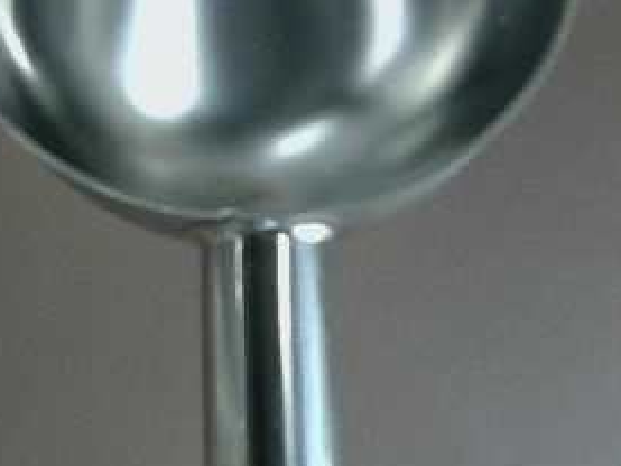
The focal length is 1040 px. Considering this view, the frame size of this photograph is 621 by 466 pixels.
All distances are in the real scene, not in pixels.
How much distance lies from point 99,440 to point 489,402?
13.1 centimetres

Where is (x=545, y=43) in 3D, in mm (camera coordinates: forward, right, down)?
(152, 33, -27)

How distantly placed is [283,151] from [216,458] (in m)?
0.055

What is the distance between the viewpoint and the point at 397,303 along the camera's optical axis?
0.358m

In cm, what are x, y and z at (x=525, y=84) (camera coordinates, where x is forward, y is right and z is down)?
(15.2, 3.0, -2.1)

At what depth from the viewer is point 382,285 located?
0.357 metres

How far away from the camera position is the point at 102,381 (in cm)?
33.9

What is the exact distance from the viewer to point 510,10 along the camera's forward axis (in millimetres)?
153

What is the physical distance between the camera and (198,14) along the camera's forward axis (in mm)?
152

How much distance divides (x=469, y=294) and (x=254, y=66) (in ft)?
0.734

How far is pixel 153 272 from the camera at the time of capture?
0.343 metres

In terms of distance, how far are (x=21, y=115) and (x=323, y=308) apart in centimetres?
6.1

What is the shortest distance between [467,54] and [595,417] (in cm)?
24.4

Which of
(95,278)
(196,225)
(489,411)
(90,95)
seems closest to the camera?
(196,225)

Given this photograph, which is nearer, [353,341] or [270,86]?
[270,86]

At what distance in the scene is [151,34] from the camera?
0.497 ft

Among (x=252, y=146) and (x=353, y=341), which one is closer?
(x=252, y=146)

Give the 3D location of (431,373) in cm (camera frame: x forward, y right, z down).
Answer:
(35.9, 4.0, 4.7)

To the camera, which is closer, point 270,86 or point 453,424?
point 270,86

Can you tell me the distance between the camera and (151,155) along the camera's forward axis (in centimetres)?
14.8

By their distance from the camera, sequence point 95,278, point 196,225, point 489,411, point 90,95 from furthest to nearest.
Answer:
point 489,411 → point 95,278 → point 90,95 → point 196,225

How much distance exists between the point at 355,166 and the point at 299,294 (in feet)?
0.140

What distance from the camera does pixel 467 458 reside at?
1.180 feet
